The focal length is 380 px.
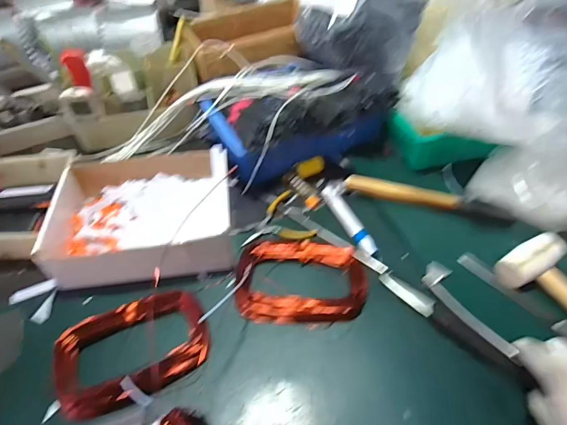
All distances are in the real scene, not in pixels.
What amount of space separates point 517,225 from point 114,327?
23.19 inches

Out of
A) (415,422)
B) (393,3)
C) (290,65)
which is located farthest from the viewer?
(290,65)

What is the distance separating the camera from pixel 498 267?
1.718 feet

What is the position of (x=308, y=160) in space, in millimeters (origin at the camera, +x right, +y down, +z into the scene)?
(44, -91, 661)

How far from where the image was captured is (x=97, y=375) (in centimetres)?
45.1

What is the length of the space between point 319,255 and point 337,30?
370mm

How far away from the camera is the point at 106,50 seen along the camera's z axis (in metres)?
0.760

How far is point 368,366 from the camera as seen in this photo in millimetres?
456

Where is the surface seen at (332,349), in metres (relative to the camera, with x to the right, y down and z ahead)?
(0.060, 0.168, 0.466)

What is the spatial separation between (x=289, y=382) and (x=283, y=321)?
7.8 cm

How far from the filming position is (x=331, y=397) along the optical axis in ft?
1.427

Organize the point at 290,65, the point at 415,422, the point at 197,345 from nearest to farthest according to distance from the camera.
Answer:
the point at 415,422, the point at 197,345, the point at 290,65

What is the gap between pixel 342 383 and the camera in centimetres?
44.3

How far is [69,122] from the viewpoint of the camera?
68.5 cm

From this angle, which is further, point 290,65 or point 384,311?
point 290,65

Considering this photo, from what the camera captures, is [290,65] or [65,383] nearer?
[65,383]

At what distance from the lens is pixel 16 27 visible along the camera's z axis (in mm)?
770

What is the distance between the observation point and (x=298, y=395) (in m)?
0.436

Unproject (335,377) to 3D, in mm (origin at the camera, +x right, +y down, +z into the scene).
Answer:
(61, 194, 447)

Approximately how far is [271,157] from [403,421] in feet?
1.462

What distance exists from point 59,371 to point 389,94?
60.7cm

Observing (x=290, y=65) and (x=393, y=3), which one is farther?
(x=290, y=65)

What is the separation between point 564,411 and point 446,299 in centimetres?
17.2
